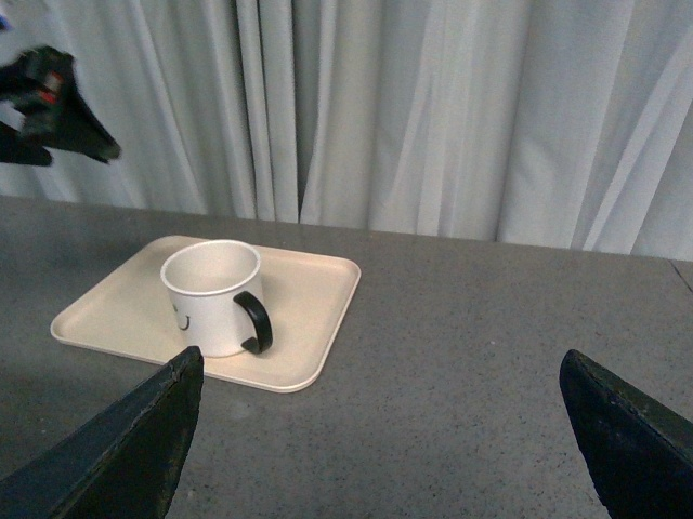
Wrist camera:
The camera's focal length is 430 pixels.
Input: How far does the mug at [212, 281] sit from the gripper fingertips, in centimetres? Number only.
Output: 41.6
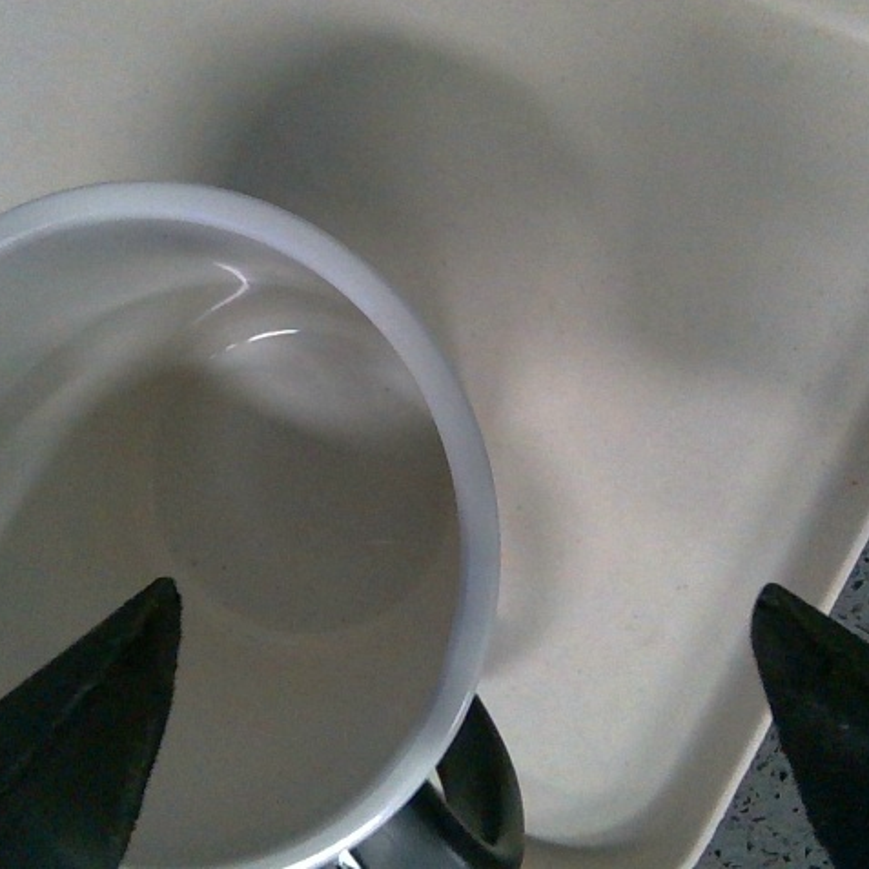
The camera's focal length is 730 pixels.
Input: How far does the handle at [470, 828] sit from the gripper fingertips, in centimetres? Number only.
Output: 3.9
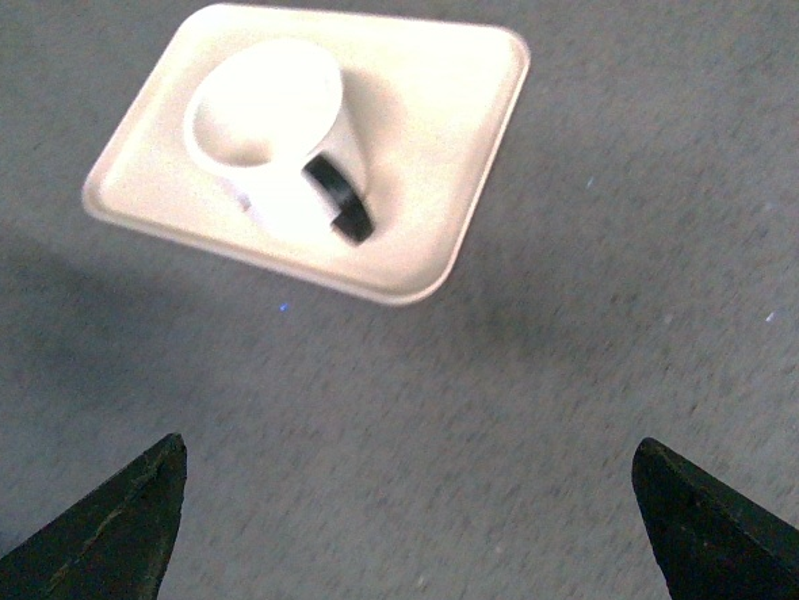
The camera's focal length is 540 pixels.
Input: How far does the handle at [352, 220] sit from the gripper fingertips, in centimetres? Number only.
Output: 23.1
